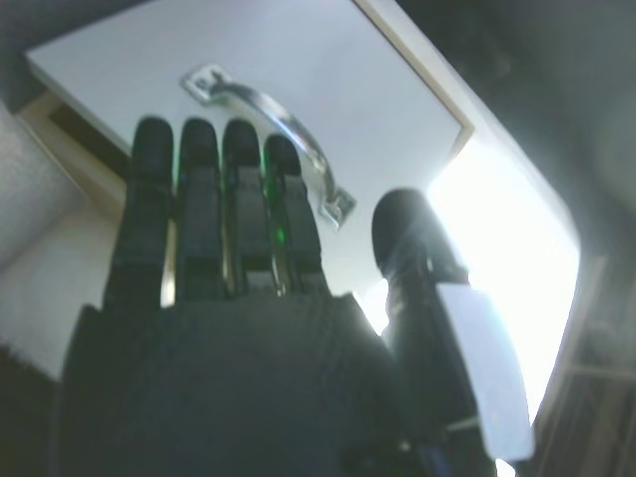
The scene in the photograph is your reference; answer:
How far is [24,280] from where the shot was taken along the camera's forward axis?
329 mm

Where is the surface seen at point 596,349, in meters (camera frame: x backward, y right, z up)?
(-1.805, 1.700, -0.674)

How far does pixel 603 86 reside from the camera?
60.3 centimetres

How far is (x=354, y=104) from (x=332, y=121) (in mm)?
31

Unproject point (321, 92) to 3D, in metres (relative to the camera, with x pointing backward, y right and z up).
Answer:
(-0.284, 0.004, 0.128)

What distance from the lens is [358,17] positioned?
311 millimetres

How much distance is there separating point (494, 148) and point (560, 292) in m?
0.33

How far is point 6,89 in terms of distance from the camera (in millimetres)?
180

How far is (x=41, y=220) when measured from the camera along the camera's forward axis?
1.021 ft

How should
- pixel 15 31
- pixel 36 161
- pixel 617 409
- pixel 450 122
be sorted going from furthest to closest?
pixel 617 409, pixel 450 122, pixel 36 161, pixel 15 31

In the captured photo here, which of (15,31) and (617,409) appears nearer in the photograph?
(15,31)

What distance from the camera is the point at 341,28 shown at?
300mm

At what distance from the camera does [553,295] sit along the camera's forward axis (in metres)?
0.62

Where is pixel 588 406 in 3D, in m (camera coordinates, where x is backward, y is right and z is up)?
(-1.784, 1.661, -1.026)

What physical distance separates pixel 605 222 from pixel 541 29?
1.606ft

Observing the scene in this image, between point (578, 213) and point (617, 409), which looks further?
point (617, 409)

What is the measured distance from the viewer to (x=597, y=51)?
576 millimetres

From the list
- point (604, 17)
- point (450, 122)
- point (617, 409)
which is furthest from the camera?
point (617, 409)

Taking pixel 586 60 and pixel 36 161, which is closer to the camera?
pixel 36 161

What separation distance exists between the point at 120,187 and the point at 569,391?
259.5 centimetres

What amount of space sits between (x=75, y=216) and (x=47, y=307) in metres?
0.11

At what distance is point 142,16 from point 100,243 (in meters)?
0.25

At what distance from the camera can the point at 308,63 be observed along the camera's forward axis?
28.0cm
